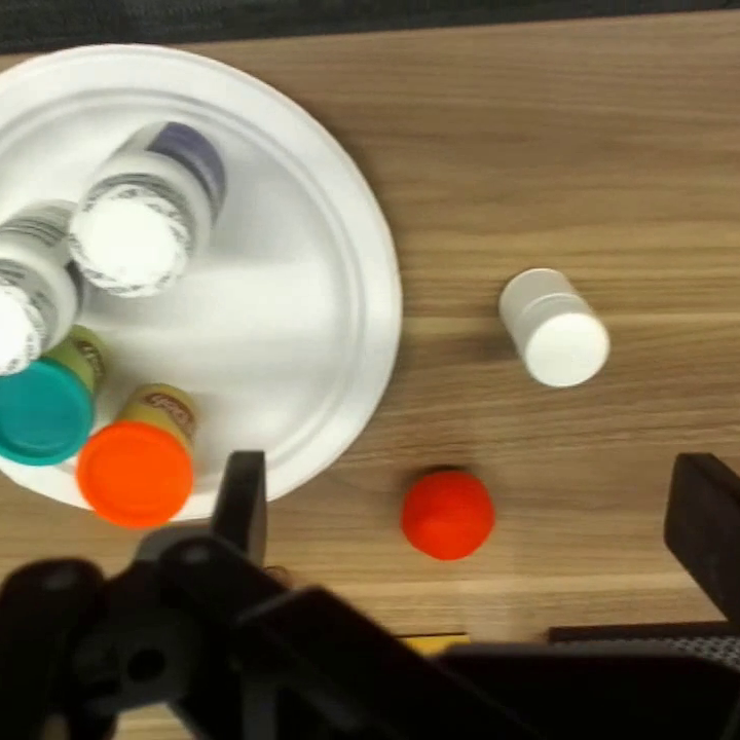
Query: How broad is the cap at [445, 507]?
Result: 44 mm.
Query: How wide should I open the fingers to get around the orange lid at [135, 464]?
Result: 50 mm.
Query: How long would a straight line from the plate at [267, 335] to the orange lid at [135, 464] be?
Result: 84 mm.
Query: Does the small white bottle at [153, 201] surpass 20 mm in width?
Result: Yep.
